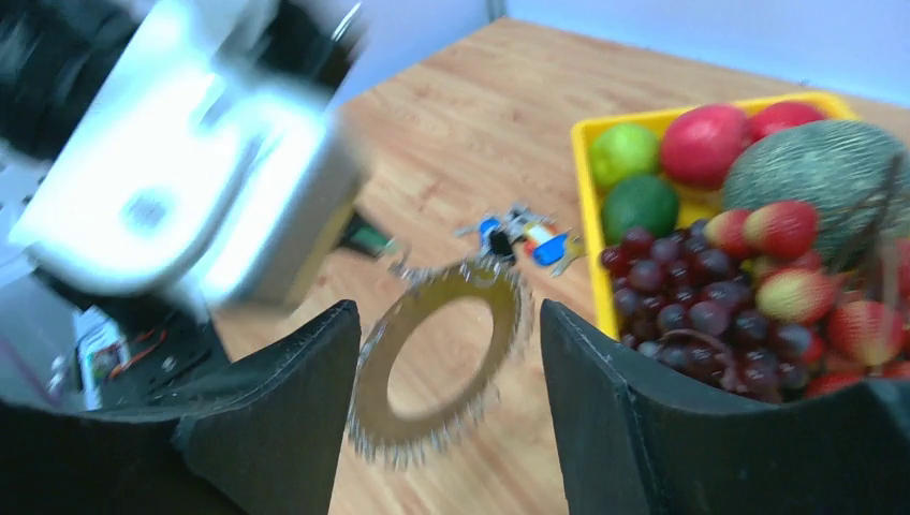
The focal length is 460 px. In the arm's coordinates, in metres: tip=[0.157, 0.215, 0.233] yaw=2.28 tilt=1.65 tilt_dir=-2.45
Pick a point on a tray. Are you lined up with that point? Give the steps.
Tray: pixel (700, 206)
Where the gripper would land if lowered straight down: (508, 514)
Gap right in the image ~ 0.205 m
Gap up in the image ~ 0.244 m
Image right, in the arm's axes = (cos(yaw), sin(yaw)) = (cos(2.28), sin(2.28)) = (-0.651, 0.759)
Image up, in the arm's axes = (-sin(yaw), cos(yaw)) = (-0.759, -0.651)
Move = gap right * image right + gap up * image up = 0.205 * (-0.651, 0.759) + 0.244 * (-0.759, -0.651) = (-0.319, -0.003) m
Target = tip + move = (0.157, 0.215) + (-0.319, -0.003) = (-0.162, 0.212) m
Length of the move = sqrt((-0.319)**2 + (-0.003)**2) = 0.319 m
Lined up (within 0.02 m)? 0.319 >= 0.02, so no
